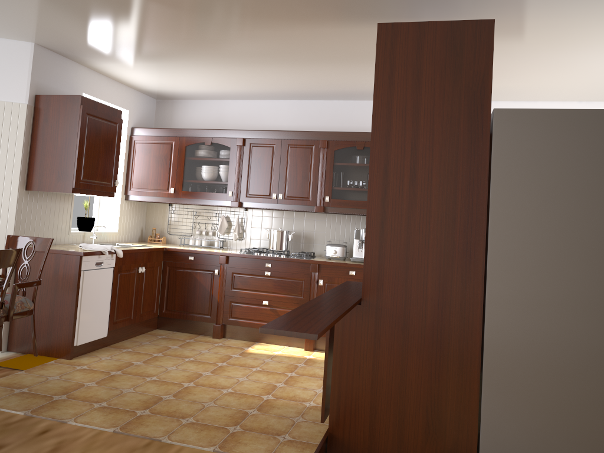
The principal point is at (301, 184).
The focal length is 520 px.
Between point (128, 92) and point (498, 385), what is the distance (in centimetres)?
454

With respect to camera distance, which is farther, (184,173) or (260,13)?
(184,173)

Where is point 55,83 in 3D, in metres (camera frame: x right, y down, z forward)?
(-2.10, -0.87, 4.45)

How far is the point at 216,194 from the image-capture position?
17.1 feet

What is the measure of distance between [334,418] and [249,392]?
3.52ft

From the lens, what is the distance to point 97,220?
546 centimetres

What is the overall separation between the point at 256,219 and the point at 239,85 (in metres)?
1.43

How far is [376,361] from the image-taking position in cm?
252

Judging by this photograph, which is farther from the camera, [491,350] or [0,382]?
[0,382]

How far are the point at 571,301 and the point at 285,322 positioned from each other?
1.36 meters

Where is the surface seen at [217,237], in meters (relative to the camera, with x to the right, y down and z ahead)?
(-0.91, 0.57, 5.64)

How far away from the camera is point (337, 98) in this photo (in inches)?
211

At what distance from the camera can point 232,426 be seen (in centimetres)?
289

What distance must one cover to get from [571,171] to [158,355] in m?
3.34

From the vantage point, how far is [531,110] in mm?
2440

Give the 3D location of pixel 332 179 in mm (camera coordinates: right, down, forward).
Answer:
(293, -49, 4929)

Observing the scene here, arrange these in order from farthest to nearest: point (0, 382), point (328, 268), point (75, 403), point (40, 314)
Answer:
point (328, 268) > point (40, 314) > point (0, 382) > point (75, 403)

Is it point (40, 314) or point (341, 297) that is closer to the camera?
point (341, 297)

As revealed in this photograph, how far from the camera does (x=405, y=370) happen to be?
2480 mm

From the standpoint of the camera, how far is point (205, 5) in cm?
322

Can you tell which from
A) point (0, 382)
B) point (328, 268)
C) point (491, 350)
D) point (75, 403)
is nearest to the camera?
point (491, 350)

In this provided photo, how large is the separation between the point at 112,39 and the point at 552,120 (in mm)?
3148

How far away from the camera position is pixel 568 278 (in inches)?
92.1
